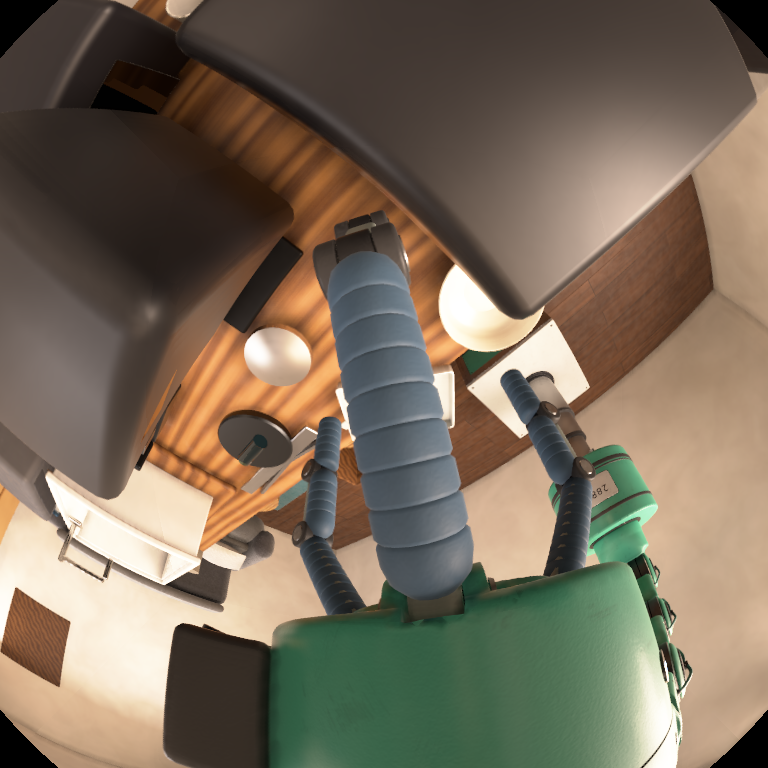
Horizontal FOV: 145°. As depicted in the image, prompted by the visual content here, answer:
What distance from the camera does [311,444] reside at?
26.26 inches

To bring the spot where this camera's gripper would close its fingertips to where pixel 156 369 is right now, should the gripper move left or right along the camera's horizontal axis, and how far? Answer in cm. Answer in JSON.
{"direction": "left", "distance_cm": 13.9}

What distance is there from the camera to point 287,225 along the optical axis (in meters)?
0.340

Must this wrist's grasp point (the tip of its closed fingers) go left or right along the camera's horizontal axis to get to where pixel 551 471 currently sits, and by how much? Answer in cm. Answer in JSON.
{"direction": "right", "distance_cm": 6.8}

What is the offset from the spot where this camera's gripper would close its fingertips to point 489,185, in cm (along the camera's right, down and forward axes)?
(4.8, -9.9, -3.2)

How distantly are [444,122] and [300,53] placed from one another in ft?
0.297

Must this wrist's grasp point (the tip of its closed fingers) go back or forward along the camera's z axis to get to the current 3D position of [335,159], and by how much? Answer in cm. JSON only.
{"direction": "forward", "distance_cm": 16.2}

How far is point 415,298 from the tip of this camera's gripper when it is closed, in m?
0.330

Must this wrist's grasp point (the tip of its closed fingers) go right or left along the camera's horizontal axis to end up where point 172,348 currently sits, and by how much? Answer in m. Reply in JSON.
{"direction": "left", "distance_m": 0.134}

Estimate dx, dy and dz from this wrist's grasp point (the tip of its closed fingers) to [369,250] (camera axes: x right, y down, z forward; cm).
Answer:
(-1.6, -1.0, -12.0)

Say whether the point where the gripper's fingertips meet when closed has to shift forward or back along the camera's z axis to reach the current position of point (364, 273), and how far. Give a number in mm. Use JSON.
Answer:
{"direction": "back", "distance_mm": 125}

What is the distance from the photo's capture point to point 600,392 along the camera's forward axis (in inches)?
71.49

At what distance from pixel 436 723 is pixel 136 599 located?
278.1 cm

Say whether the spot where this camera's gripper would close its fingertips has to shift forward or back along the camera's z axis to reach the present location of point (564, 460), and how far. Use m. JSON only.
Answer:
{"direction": "back", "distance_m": 0.051}

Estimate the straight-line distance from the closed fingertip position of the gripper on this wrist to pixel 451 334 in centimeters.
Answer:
30.6

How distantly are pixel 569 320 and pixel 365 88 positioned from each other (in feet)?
5.643

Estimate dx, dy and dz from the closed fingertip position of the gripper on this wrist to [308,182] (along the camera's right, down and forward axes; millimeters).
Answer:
(-120, -269, 180)

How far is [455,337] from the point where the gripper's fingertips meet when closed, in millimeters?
312

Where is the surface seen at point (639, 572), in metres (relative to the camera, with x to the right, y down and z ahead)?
(0.721, 0.532, 0.519)

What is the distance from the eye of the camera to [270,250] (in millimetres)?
375
